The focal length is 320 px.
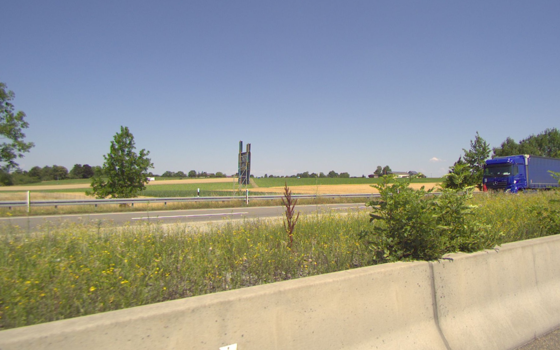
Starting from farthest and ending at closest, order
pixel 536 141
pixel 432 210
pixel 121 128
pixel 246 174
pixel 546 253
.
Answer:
pixel 536 141 > pixel 246 174 > pixel 121 128 > pixel 546 253 > pixel 432 210

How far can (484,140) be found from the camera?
142 feet

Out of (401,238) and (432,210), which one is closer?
(432,210)

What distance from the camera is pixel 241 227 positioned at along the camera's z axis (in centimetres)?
426

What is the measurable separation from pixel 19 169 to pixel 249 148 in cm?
1494

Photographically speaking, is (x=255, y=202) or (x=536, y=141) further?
(x=536, y=141)

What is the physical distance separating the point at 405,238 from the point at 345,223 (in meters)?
2.03

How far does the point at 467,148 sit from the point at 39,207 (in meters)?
48.7

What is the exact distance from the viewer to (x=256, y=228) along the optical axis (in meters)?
4.11

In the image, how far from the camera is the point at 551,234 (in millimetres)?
3852

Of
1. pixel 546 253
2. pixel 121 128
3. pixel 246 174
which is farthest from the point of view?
pixel 246 174

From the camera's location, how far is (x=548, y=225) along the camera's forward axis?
14.1ft

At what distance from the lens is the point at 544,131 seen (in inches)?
2112

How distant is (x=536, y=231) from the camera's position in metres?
4.18

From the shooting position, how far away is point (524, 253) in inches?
137

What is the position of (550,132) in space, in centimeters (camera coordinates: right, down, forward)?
(4392, -664, 5223)

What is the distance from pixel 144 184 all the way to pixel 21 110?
852cm

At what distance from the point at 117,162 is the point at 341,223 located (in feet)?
68.3

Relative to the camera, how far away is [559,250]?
3856 millimetres

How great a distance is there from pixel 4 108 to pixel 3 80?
2.06m

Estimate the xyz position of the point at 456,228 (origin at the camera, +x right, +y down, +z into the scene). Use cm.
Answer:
(172, 50, 315)

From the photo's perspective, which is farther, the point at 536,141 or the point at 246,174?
the point at 536,141

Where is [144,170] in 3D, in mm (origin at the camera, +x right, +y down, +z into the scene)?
(-9678, -300, 23063)
